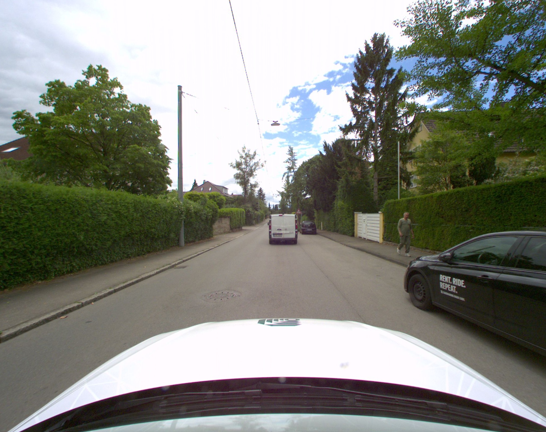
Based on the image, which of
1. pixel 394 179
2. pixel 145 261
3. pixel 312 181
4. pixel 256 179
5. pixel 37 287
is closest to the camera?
pixel 37 287

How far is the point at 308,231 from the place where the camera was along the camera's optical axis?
91.6ft

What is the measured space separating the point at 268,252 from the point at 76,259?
7052 mm

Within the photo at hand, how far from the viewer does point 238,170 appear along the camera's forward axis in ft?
184

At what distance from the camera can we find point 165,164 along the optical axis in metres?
17.9

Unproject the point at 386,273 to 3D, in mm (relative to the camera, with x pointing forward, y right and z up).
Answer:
(7207, 3222, -1610)

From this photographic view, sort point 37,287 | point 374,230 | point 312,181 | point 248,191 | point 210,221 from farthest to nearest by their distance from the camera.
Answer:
1. point 248,191
2. point 312,181
3. point 210,221
4. point 374,230
5. point 37,287

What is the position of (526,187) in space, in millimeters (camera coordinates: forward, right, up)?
(6369, 6319, 696)

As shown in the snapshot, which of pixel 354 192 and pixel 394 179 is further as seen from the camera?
pixel 394 179

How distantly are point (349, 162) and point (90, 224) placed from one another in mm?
17564

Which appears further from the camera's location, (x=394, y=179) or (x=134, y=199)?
(x=394, y=179)

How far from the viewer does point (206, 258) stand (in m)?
10.9

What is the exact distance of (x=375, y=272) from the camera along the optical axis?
289 inches

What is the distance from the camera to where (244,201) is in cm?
5771

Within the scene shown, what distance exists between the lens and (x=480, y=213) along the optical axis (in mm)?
7877

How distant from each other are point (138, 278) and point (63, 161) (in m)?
15.4

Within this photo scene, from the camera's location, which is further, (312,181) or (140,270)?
(312,181)

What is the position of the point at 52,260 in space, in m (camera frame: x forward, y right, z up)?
(6.55, -5.60, -1.12)

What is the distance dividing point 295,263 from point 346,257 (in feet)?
8.88

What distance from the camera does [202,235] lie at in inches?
757

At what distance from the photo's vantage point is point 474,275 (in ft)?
10.5

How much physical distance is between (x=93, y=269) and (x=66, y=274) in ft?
2.94

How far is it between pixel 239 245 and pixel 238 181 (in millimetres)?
45834
